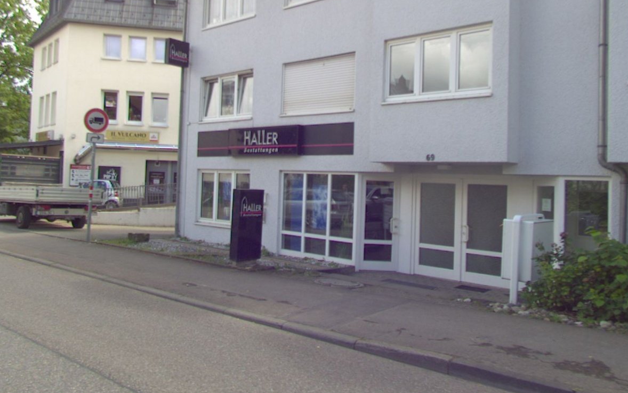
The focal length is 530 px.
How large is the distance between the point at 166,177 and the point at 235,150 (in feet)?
49.1

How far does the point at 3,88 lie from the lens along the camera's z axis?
112ft

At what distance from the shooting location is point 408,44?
1107cm

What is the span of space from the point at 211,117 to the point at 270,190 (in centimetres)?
311

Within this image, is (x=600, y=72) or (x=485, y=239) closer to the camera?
(x=600, y=72)

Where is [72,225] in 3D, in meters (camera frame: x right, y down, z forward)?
(-7.97, 0.92, 17.46)

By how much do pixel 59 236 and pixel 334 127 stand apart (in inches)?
327

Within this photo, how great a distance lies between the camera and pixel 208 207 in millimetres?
15751

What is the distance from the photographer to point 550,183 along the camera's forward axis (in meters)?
9.27

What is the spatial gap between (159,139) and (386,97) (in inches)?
754

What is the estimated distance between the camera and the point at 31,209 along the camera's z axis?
16.8m

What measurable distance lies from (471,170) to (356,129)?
251 cm

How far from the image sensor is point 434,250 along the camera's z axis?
39.1 ft

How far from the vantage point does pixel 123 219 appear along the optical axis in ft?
64.5

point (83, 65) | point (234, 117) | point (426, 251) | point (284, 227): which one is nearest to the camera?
point (426, 251)

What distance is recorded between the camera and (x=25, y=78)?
122 ft

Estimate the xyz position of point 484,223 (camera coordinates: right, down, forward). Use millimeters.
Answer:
(3293, 501, 10426)

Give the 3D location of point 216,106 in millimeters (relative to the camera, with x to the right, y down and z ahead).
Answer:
(-2809, -2516, 15087)

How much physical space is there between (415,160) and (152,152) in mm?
19917

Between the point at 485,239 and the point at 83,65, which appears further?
the point at 83,65

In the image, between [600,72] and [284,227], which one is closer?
[600,72]

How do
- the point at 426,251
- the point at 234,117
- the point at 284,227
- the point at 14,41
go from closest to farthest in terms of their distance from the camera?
the point at 426,251 → the point at 284,227 → the point at 234,117 → the point at 14,41

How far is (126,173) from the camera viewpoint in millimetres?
26787
